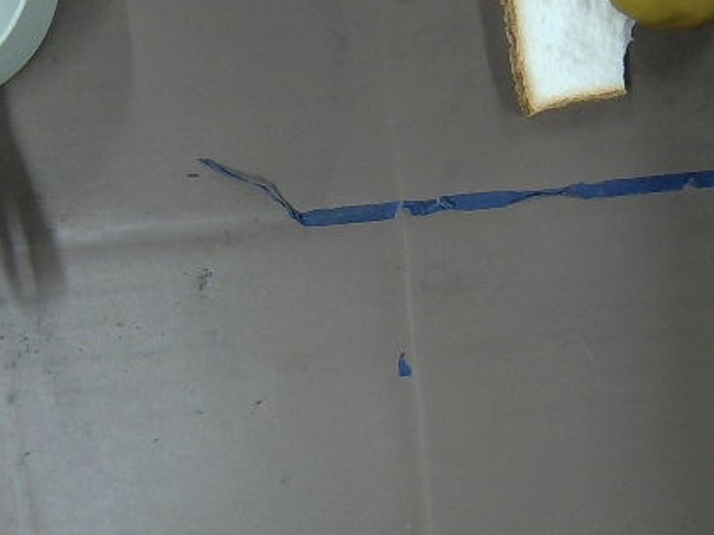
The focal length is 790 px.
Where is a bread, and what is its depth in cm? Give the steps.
Position in the image: (567, 37)
Edge pixels: (506, 17), (607, 0)
Apparent size = √((607 − 506)² + (17 − 0)²) = 102 px
Real size ≈ 5.7 cm
Distance from the camera = focal length × real size ÷ apparent size = 790 × 5.7 ÷ 102 = 44.1 cm
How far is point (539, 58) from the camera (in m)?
0.443
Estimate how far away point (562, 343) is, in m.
0.480
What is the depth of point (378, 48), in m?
0.459
